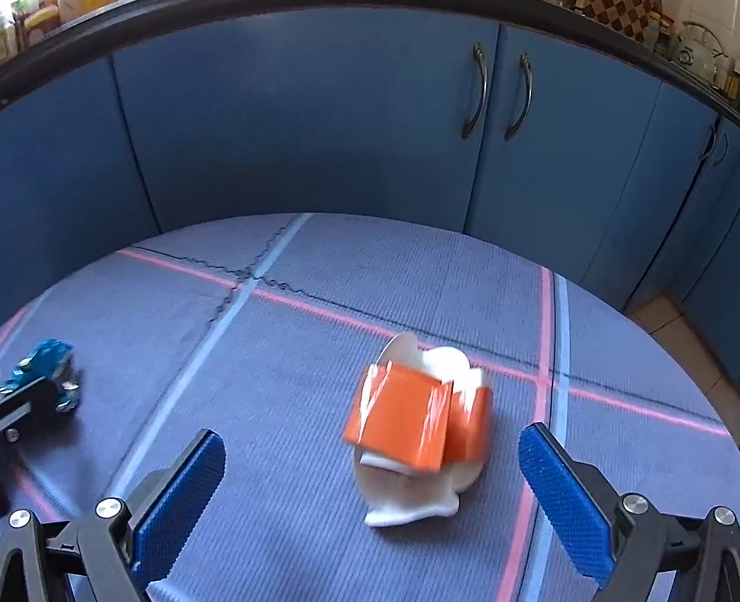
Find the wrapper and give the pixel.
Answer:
(45, 361)

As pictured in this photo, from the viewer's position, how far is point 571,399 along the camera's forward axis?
15.3 centimetres

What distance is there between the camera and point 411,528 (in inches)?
4.60

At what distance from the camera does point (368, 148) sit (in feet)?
1.160

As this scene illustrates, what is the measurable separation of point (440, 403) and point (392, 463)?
0.082 ft

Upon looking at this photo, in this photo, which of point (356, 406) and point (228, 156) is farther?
point (228, 156)

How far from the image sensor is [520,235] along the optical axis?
1.775 feet

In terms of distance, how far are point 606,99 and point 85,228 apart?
66.6cm

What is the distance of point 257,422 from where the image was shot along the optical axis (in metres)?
0.145

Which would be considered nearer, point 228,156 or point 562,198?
point 228,156

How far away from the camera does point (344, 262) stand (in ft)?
0.697

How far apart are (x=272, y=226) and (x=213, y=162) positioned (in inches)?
5.26

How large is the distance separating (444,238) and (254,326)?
0.420 ft

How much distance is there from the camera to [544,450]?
90 millimetres

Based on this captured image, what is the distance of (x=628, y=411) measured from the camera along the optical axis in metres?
0.147

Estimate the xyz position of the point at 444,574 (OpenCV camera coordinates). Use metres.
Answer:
(0.027, 0.098, 0.104)

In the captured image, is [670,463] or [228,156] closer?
[670,463]

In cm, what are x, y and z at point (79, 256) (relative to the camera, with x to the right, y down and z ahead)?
(-30.6, -5.2, 29.8)
